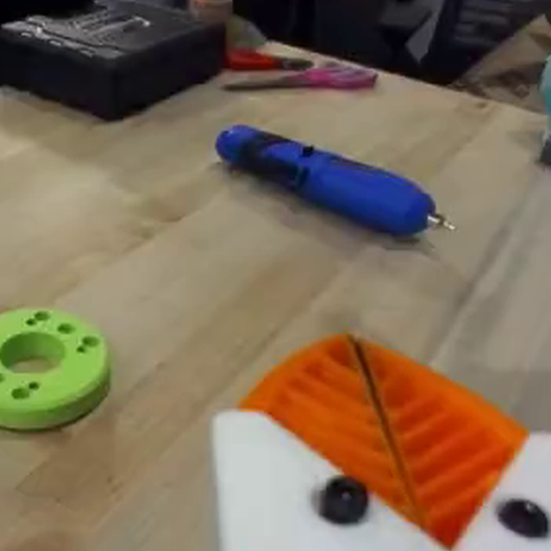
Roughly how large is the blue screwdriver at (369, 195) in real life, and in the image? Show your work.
Actual span ≈ 22.0 cm
Endpoints: (220, 136), (452, 229)
Span in the image = sqrt((452 - 220)^2 + (229 - 136)^2) = 250 px
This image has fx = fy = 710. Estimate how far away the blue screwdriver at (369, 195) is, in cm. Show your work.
Distance from the camera = focal length * actual span / span in the image = 710 * 22.0 / 250 = 62.5 cm
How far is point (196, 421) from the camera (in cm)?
40.4
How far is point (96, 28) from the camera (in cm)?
77.1
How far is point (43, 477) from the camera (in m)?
0.362
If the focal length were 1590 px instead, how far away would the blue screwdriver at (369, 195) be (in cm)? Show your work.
Distance from the camera = focal length * actual span / span in the image = 1590 * 22.0 / 250 = 139.9 cm
